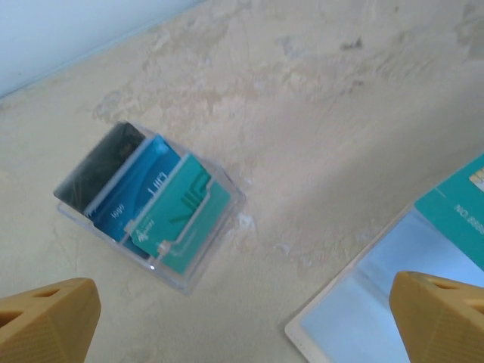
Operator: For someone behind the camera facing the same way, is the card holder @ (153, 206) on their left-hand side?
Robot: yes
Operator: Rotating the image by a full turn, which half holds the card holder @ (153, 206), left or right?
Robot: left
